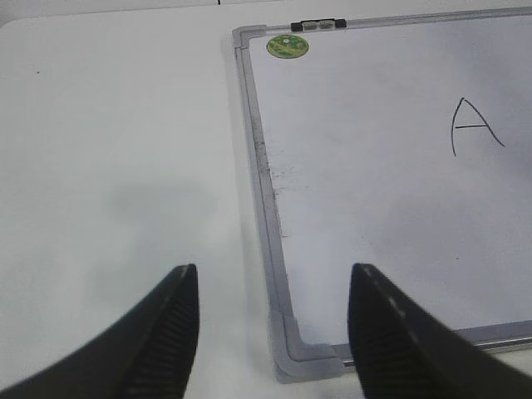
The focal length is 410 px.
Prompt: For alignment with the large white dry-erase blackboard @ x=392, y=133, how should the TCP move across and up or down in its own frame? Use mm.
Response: 128mm to the right, then 30mm down.

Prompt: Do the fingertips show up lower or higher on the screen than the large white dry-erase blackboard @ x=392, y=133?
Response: Lower.

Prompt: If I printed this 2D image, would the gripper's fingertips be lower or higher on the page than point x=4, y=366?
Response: Higher.

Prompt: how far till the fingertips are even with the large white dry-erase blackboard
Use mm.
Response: 319mm.

